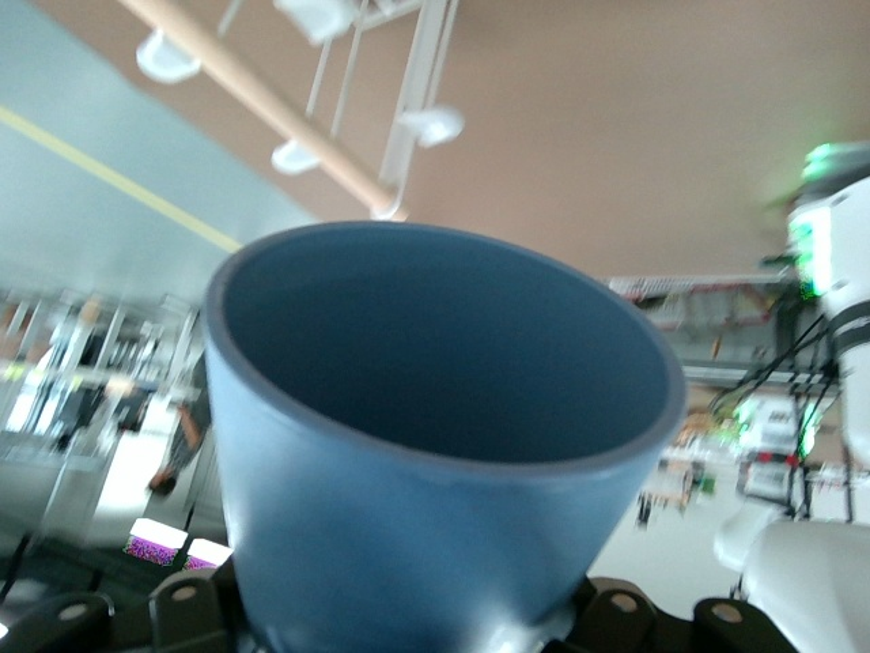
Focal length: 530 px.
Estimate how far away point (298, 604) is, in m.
0.083
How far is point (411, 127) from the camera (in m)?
0.247
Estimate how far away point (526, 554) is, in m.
0.072
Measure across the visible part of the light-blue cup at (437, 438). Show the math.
Real size ~ 6.5 cm
Opposite edges: (218, 438), (669, 438)
Size in the image = 669 - 218 = 451 px
